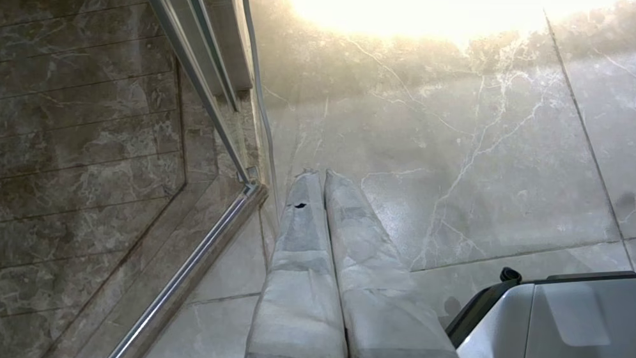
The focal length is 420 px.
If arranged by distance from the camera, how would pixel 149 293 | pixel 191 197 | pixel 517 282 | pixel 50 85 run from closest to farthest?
pixel 517 282, pixel 149 293, pixel 191 197, pixel 50 85

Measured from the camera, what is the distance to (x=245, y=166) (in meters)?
0.681

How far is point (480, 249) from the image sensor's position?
0.692 m

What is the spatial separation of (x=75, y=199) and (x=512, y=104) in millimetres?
767

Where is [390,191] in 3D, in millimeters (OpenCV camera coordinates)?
(119, 23, 716)

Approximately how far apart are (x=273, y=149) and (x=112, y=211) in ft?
0.945

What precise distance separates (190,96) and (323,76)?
241 millimetres

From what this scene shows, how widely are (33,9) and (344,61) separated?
61.2 cm

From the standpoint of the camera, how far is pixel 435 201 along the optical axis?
0.714m

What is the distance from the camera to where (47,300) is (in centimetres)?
61.7

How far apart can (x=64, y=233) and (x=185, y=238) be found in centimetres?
20.3

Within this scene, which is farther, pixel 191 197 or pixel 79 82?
pixel 79 82

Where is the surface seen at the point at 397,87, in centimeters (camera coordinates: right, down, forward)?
(13.8, -16.2, 77.6)

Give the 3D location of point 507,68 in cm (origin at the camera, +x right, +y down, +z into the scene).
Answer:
(33.7, -19.6, 79.6)

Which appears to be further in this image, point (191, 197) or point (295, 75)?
point (295, 75)

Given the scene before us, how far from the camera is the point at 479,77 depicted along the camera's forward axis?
78.8 cm

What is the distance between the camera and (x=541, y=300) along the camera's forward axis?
43.3cm

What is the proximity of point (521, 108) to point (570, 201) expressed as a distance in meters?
0.176

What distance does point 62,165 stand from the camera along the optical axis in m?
0.690

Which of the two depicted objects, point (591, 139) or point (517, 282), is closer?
point (517, 282)

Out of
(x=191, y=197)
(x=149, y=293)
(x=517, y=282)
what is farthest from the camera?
(x=191, y=197)

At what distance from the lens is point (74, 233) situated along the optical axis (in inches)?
25.57

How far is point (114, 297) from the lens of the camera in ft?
2.038
